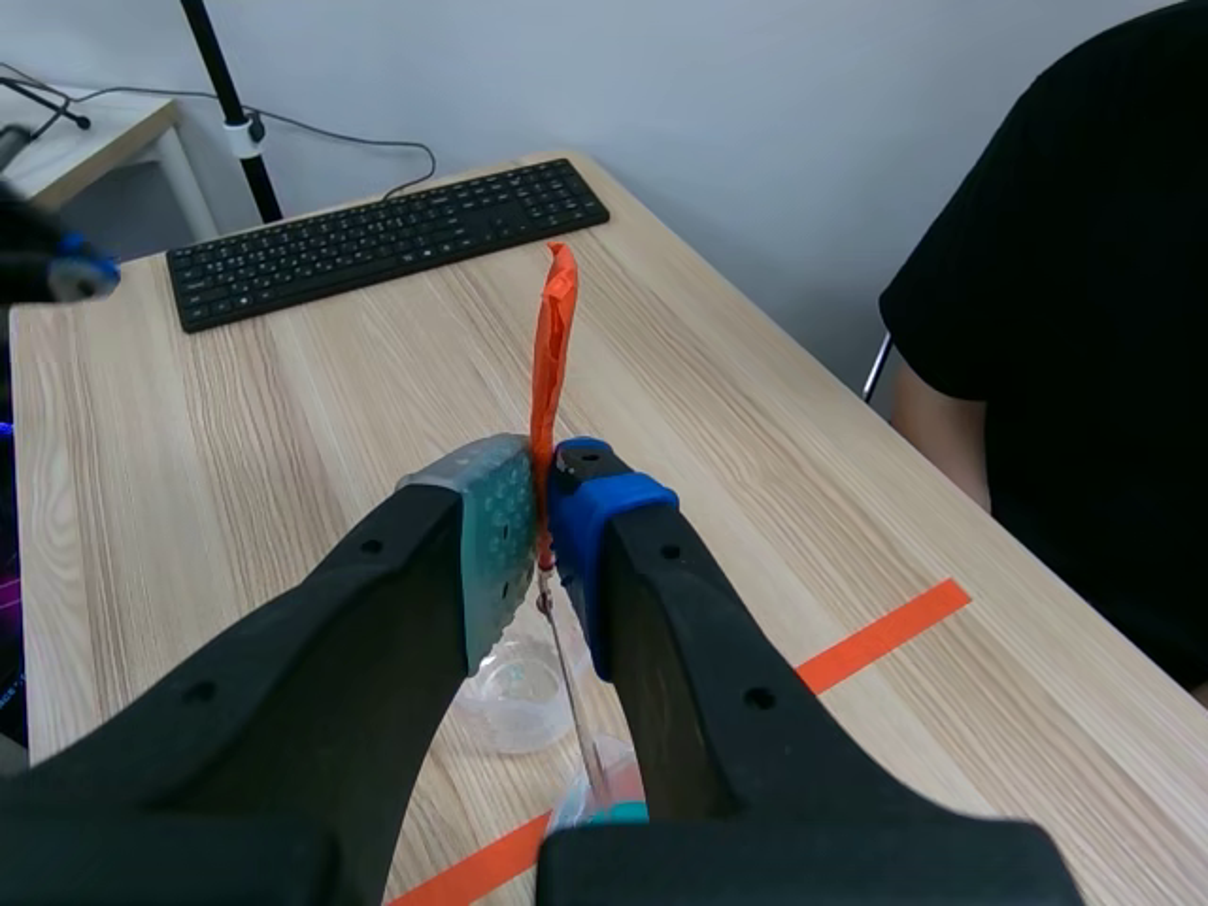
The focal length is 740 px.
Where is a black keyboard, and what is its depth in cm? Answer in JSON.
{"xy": [246, 274], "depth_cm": 68.7}
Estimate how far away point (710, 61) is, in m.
0.770
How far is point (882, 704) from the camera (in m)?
0.436
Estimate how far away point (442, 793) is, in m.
0.401
